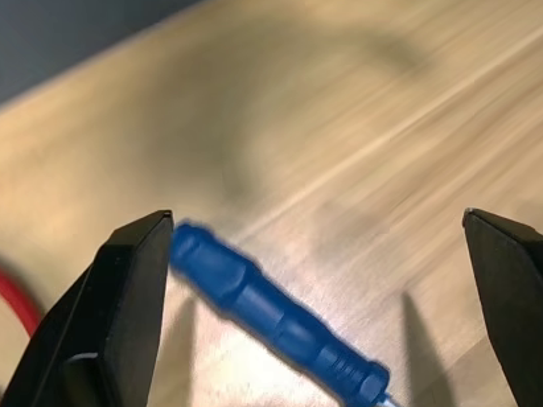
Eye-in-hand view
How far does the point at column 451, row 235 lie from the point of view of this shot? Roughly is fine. Depth: 19 cm.
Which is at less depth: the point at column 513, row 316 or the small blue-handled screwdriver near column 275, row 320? I'd say the point at column 513, row 316.
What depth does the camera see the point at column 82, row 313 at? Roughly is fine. About 8 cm from the camera.
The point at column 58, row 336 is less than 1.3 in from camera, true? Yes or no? No.
